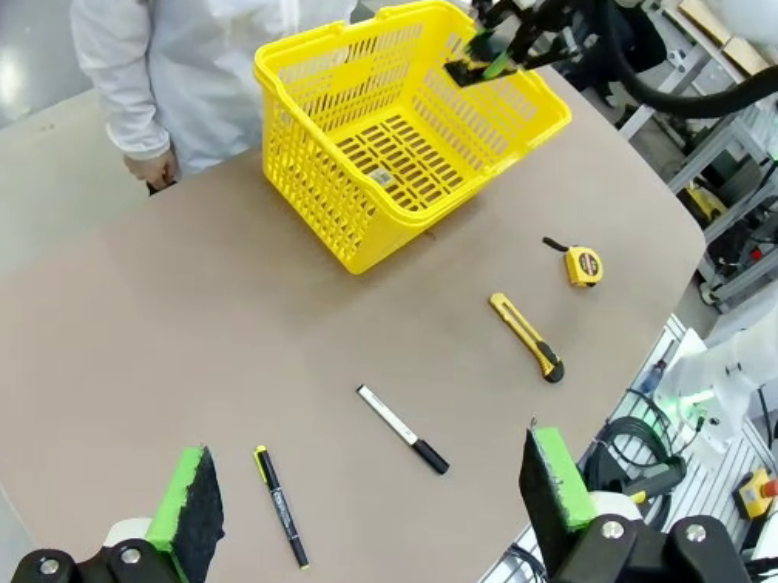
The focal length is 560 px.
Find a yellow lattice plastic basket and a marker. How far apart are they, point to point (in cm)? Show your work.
Yellow lattice plastic basket: pixel (377, 145), depth ≈ 79.1 cm
Marker: pixel (414, 441), depth ≈ 59.9 cm
Difference in the image plane ≈ 37.4 cm
Depth difference = 79.1 − 59.9 = 19.2 cm
Total distance = √(difference in the image plane² + depth difference²) = √(37.4² + 19.2²) = 42.0 cm
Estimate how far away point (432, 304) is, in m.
0.696
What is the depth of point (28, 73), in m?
1.817
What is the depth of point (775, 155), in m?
1.580
